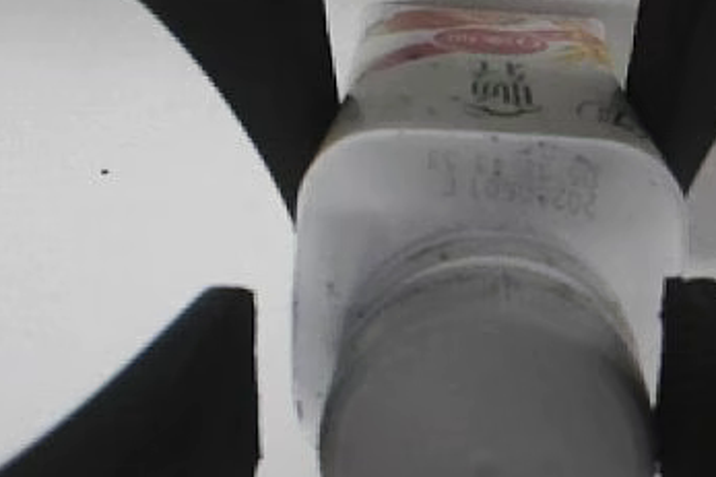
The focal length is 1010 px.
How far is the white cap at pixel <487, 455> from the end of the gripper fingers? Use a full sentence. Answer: The gap from the gripper tips to the white cap at pixel <487, 455> is around 1cm.
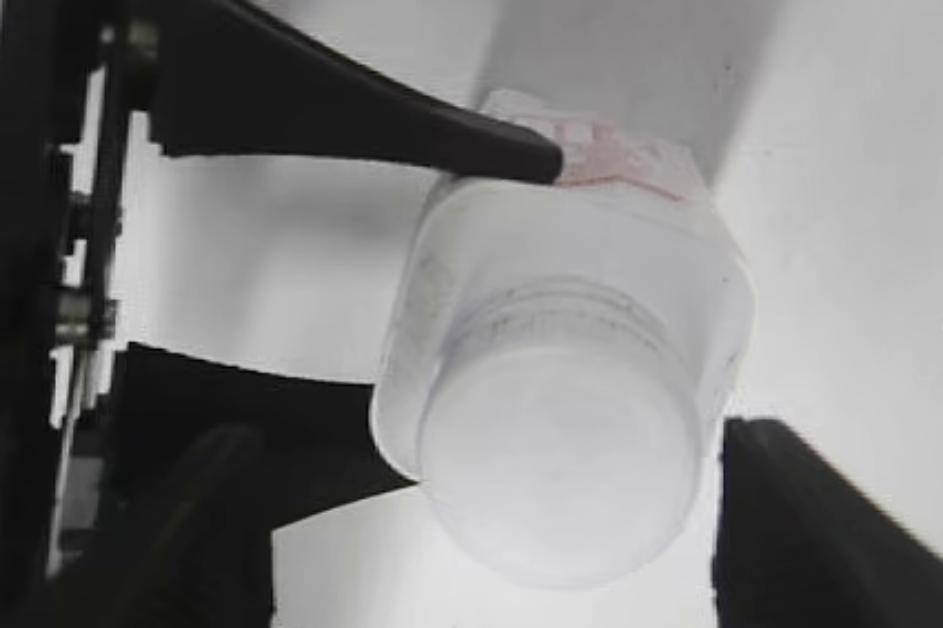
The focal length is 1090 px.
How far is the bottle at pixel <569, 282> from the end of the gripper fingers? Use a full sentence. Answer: The gap from the gripper tips to the bottle at pixel <569, 282> is around 5cm.
